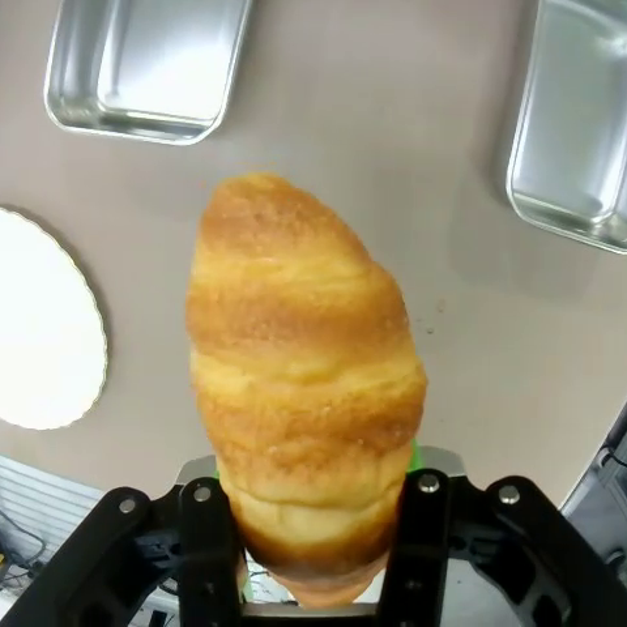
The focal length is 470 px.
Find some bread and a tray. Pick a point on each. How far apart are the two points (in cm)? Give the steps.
Bread: pixel (308, 379), depth ~ 9.0 cm
Tray: pixel (591, 137), depth ~ 29.3 cm
Difference in the image plane ~ 25.9 cm
Depth difference = 29.3 - 9.0 = 20.3 cm
Total distance = sqrt(difference in the image plane**2 + depth difference**2) = sqrt(25.9**2 + 20.3**2) = 32.9 cm
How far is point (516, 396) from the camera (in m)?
0.384
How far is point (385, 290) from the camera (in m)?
0.096
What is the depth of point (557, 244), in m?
0.328
